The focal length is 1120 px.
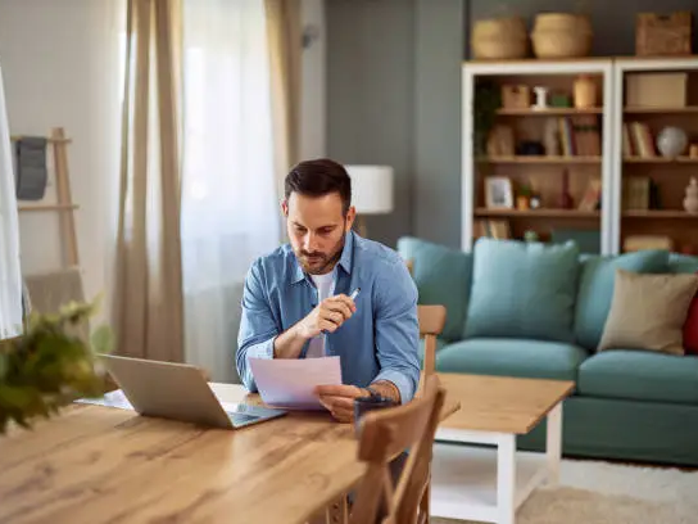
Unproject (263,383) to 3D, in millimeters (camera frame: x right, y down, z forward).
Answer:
(-190, 270, 2507)

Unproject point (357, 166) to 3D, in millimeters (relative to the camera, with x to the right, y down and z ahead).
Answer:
(56, -642, 7555)

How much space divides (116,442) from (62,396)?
80cm

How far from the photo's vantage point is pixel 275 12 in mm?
6650

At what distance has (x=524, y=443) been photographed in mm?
5091

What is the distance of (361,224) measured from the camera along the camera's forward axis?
7.45 m

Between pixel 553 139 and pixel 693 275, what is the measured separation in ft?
7.67

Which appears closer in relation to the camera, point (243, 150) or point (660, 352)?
point (660, 352)

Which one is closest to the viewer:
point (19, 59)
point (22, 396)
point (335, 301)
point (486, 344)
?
point (22, 396)

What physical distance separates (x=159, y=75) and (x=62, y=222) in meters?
0.88

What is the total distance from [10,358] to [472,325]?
4330mm

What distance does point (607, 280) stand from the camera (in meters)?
5.54

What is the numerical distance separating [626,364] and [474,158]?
262 centimetres

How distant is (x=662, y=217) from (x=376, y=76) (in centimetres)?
220

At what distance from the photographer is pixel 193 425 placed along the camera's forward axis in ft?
7.97

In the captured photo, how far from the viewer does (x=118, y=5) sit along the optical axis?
5100mm

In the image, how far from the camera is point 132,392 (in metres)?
2.50

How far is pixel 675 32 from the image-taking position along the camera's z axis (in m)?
6.96

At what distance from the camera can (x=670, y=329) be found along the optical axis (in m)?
5.19

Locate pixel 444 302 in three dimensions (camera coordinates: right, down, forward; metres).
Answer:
(0.49, 0.21, 5.75)

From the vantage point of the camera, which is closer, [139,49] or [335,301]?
[335,301]

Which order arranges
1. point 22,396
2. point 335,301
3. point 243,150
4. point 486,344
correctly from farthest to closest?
point 243,150 → point 486,344 → point 335,301 → point 22,396
